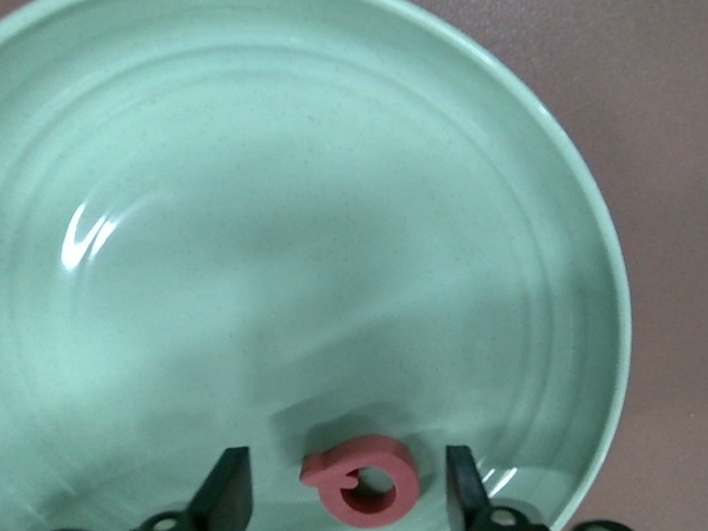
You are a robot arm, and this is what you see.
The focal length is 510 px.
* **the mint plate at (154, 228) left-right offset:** 5.3 cm left
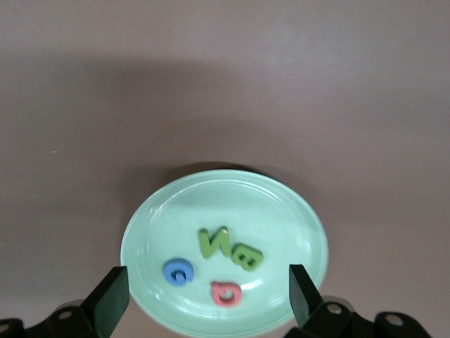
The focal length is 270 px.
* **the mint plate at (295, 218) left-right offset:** 8.0 cm right
